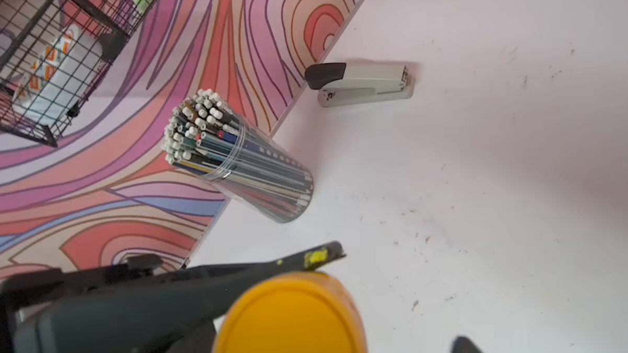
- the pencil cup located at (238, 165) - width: 7.5cm.
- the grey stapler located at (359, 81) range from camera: 47.2cm.
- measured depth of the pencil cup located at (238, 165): 38.9cm.
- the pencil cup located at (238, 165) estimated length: 19.8cm.
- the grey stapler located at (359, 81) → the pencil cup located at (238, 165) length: 19.4cm.
